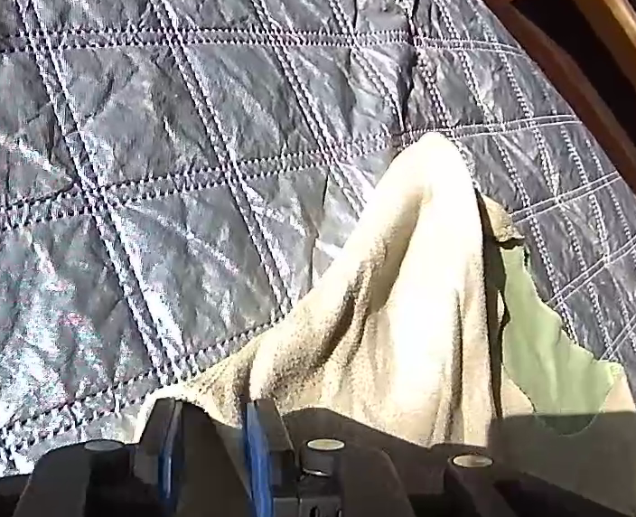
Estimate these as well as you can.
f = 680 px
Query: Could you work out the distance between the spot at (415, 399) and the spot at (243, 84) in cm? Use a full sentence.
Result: The actual distance between the spot at (415, 399) and the spot at (243, 84) is close to 12.1cm.
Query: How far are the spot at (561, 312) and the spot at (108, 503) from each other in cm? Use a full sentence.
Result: A straight line from the spot at (561, 312) to the spot at (108, 503) would be 31.7cm long.
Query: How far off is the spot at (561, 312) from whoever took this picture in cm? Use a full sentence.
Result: Relative to the camera, the spot at (561, 312) sits at a depth of 36.0cm.
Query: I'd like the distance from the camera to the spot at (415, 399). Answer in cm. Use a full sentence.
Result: The camera's distance to the spot at (415, 399) comes out to 22.0cm.
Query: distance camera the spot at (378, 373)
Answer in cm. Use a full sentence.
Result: From the lens, the spot at (378, 373) is about 21.6cm away.
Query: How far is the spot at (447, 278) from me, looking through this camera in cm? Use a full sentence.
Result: From the lens, the spot at (447, 278) is about 24.2cm away.
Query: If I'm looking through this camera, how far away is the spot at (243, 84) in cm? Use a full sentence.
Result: Along the camera's viewing axis, the spot at (243, 84) is 22.7cm out.
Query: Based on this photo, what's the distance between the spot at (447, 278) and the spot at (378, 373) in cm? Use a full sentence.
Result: Measured in 3D, the distance from the spot at (447, 278) to the spot at (378, 373) is 4.8cm.
